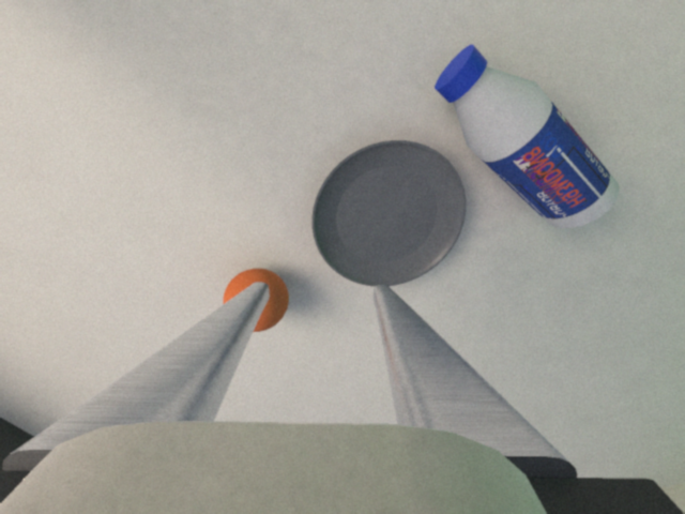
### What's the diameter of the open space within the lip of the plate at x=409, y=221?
Approx. 5 in.

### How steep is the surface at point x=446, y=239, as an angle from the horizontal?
Approx. 33 degrees.

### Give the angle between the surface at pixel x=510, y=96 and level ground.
Approx. 27 degrees.

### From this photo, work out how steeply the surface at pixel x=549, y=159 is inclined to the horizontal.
Approx. 8 degrees.

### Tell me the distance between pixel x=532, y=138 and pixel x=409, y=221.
Approx. 4 in.

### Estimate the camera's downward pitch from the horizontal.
Approx. 60 degrees.

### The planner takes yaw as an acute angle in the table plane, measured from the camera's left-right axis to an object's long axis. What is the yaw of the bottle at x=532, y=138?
Approx. 36 degrees.

